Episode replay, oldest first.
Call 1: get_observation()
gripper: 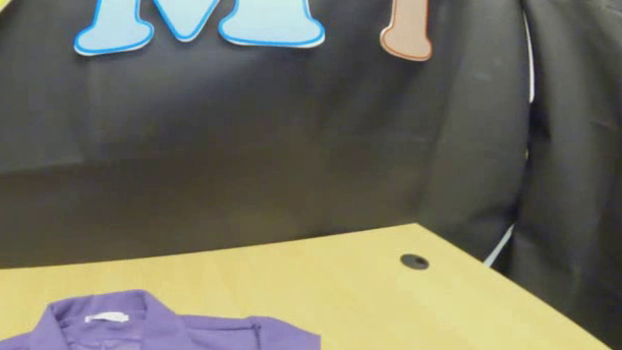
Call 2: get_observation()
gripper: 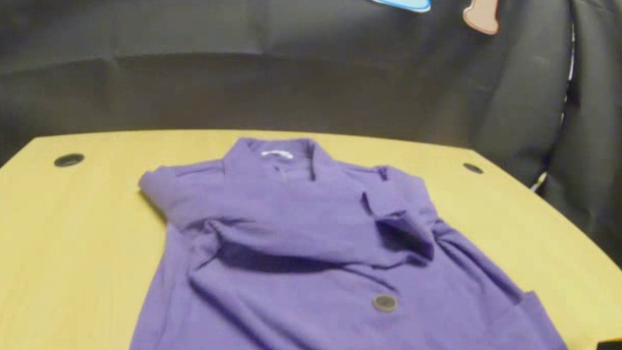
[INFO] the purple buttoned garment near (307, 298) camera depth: 26.9 cm
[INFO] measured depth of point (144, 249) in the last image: 30.8 cm
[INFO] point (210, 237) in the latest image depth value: 29.3 cm
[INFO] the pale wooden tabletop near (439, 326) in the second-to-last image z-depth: 35.3 cm
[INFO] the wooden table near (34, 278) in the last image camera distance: 22.7 cm
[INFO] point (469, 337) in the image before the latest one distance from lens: 33.6 cm
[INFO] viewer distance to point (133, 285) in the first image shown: 39.2 cm
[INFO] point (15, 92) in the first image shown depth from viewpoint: 34.4 cm
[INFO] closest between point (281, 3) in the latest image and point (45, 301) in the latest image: point (45, 301) in the latest image
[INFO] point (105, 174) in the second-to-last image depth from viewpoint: 43.4 cm
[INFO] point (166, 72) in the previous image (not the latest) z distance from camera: 42.6 cm
